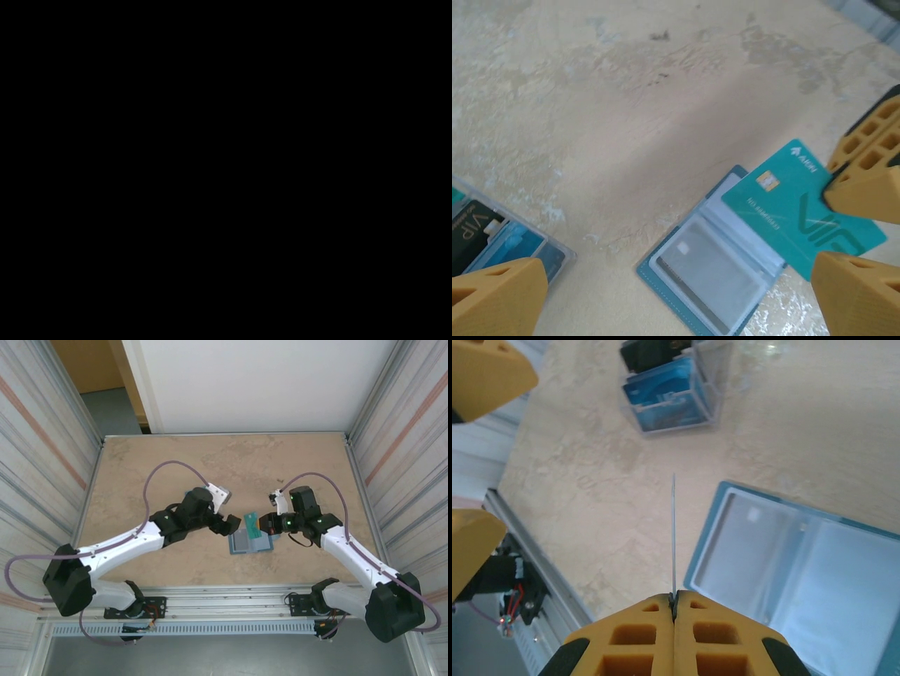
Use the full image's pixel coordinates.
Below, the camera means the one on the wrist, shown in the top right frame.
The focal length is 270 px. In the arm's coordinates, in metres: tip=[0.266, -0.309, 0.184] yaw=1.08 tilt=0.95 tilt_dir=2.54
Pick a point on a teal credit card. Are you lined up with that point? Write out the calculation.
Teal credit card: at (802, 213)
Where the gripper would land if lowered straight down: (646, 292)
Gap right in the picture ≈ 0.080 m
Gap up in the picture ≈ 0.036 m
Picture right, in the arm's axes = (cos(yaw), sin(yaw)) = (cos(1.08), sin(1.08)) = (0.471, 0.882)
Picture up, in the arm's axes = (-sin(yaw), cos(yaw)) = (-0.882, 0.471)
Move = gap right · picture right + gap up · picture up = 0.080 · (0.471, 0.882) + 0.036 · (-0.882, 0.471) = (0.006, 0.088) m
Target = tip + move = (0.266, -0.309) + (0.006, 0.088) = (0.272, -0.221) m
Length of the move = √(0.006² + 0.088²) = 0.088 m
Lined up (within 0.02 m)? 0.088 ≥ 0.02, so no
